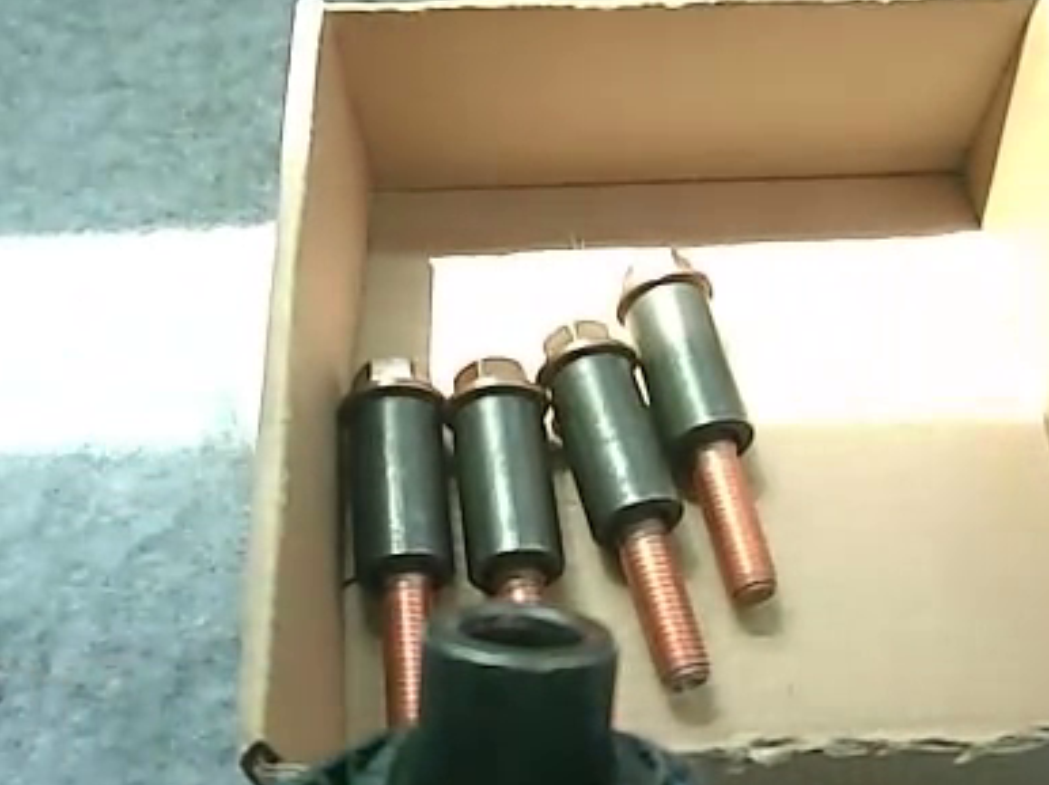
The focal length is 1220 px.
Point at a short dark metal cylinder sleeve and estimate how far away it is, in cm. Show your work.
Location: (604, 425)
Opposite edges: (564, 444), (647, 418)
Apparent size = √((647 − 564)² + (444 − 418)²) = 87 px
Physical size ≈ 1.6 cm
Depth = focal length × physical size ÷ apparent size = 1220 × 1.6 ÷ 87 = 22.4 cm
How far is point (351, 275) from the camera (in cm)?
25.3
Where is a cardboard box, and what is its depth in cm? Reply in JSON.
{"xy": [1044, 612], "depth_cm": 22.9}
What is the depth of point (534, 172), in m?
0.277
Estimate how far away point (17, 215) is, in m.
0.276
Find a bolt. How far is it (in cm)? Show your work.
Location: (694, 403)
Opposite edges: (663, 445), (745, 416)
Apparent size = √((745 − 663)² + (445 − 416)²) = 87 px
Physical size ≈ 1.6 cm
Depth = focal length × physical size ÷ apparent size = 1220 × 1.6 ÷ 87 = 22.4 cm
